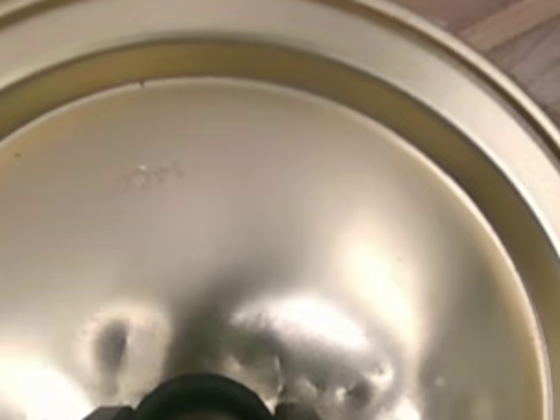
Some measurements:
| farther one between the surface at (514, 43) and the surface at (457, 358) | the surface at (514, 43) |
| camera depth of the lid located at (183, 210) | 5.8 inches |
| camera range to the surface at (486, 26) | 8.1 inches |
| line length the lid located at (183, 210) to the surface at (167, 93) | 0.9 inches |
| the surface at (143, 343) z distance from camera | 5.7 inches |
